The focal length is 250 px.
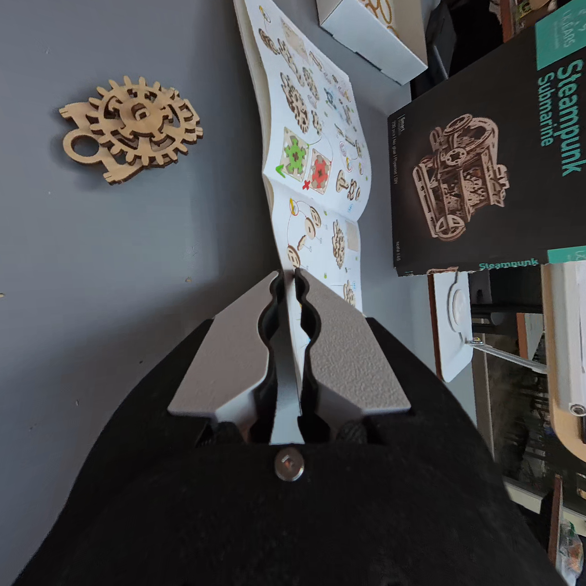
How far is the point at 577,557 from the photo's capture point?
4.781 ft

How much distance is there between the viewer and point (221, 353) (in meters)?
0.081

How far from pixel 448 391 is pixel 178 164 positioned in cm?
16.7

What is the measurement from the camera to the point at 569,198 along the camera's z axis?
18.8cm

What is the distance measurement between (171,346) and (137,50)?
0.159m

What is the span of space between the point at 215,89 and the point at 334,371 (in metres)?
0.187

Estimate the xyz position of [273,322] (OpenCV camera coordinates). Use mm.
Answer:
(-9, 13, 106)

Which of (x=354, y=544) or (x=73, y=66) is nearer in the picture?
(x=354, y=544)

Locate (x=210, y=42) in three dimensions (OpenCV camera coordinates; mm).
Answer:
(-53, -160, 157)

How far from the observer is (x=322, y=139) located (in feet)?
0.615

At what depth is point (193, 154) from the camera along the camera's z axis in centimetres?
14.8

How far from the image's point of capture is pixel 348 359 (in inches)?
3.07

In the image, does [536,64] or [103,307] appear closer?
[103,307]

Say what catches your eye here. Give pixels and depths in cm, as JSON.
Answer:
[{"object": "open instruction booklet", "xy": [317, 158], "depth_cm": 18.3}, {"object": "flat wooden gear assembly", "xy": [133, 130], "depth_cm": 10.8}, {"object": "grey table", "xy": [127, 253], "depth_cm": 12.5}, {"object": "kit box", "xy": [475, 158], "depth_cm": 23.3}]

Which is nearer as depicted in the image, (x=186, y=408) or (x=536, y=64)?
(x=186, y=408)

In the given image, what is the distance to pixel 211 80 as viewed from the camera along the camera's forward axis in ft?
0.514

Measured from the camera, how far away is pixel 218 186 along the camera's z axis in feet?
0.516

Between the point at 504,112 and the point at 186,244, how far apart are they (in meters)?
0.290
